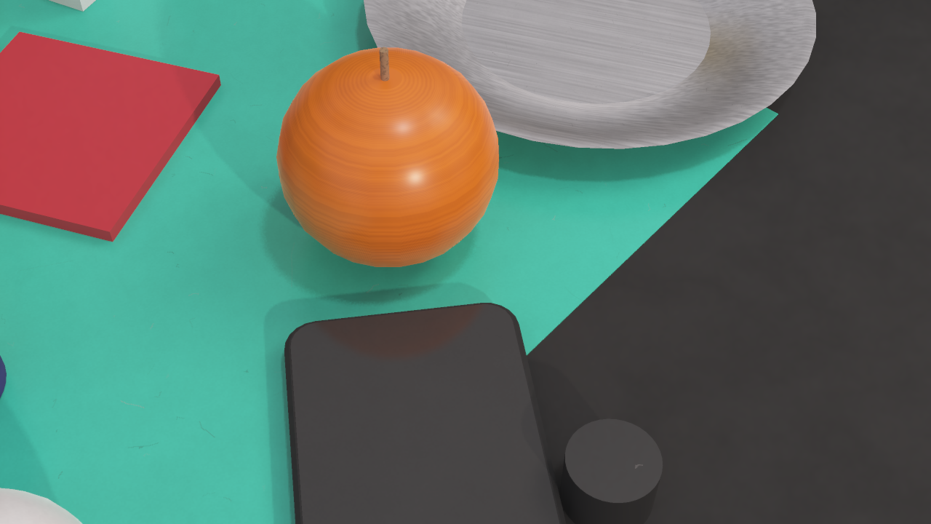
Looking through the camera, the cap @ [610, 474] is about 29.9 cm away.
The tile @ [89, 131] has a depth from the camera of 40.1 cm.
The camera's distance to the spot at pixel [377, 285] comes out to 36.3 cm.
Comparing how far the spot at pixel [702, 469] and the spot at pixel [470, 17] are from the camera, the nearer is the spot at pixel [702, 469].
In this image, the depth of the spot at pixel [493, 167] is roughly 34.6 cm.
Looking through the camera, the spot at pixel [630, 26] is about 44.6 cm away.
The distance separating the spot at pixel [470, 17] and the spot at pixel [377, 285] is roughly 13.5 cm.
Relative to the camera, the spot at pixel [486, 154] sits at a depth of 34.0 cm.
